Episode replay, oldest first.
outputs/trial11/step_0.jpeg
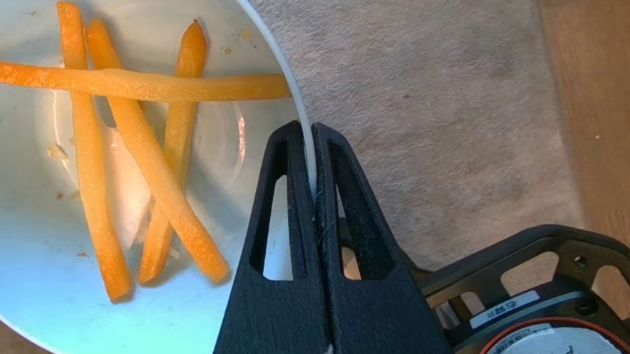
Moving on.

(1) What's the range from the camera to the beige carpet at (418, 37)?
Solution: Its depth is about 71.9 cm.
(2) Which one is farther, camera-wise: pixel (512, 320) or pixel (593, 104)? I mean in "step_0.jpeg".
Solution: I think pixel (593, 104).
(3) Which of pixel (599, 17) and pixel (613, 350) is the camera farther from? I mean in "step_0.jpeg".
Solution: Looks like pixel (599, 17).
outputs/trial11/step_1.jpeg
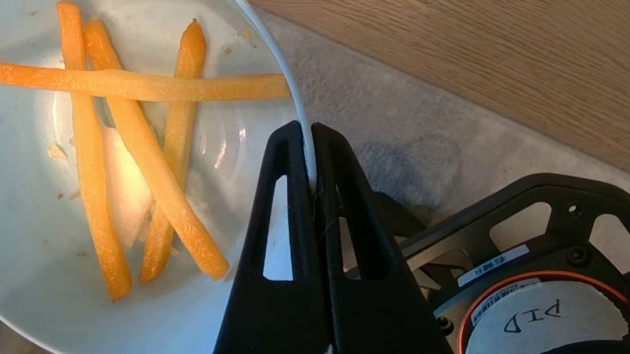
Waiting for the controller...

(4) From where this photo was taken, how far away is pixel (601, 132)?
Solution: It's about 74.4 cm away.
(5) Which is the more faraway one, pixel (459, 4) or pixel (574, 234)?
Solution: Pixel (459, 4) is deeper.
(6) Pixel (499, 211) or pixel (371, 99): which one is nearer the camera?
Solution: Closer: pixel (499, 211)
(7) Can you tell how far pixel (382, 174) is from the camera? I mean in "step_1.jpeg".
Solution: Roughly 80.3 cm from the viewpoint.
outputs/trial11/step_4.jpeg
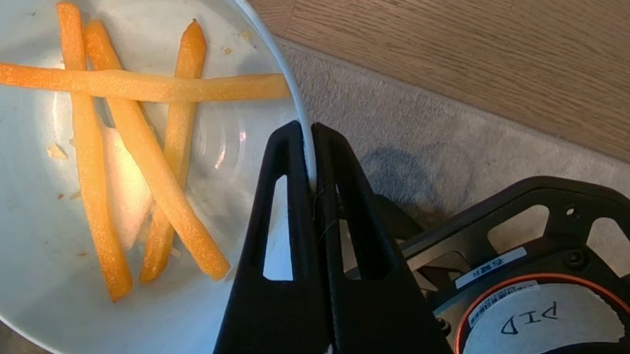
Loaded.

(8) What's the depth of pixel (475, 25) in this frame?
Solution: 71.0 cm or so.
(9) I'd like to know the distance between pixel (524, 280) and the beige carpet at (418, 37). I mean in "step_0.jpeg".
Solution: My estimate is 41.7 cm.
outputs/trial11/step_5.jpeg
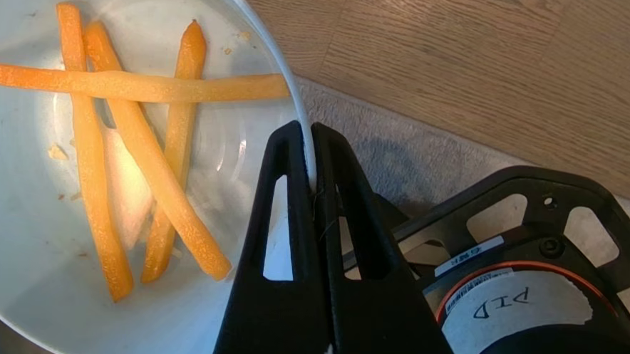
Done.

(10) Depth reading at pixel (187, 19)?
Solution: Its depth is about 13.8 cm.
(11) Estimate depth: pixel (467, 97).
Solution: 74.5 cm from the camera.
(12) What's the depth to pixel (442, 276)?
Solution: Around 27.0 cm.
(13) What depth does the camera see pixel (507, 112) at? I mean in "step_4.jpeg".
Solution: Pixel (507, 112) sits about 75.0 cm away.
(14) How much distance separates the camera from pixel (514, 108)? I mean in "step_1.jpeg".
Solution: Close to 74.2 cm.
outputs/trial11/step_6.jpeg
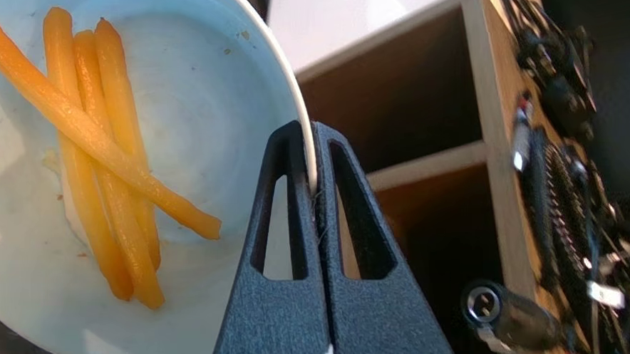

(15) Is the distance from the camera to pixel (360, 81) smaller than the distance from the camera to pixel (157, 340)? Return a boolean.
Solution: False
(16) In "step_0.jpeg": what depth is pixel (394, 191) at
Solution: Looks like 81.1 cm.
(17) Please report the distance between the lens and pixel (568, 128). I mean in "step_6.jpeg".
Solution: Roughly 50.0 cm.
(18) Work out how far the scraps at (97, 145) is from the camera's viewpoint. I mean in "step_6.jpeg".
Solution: About 13.3 cm.
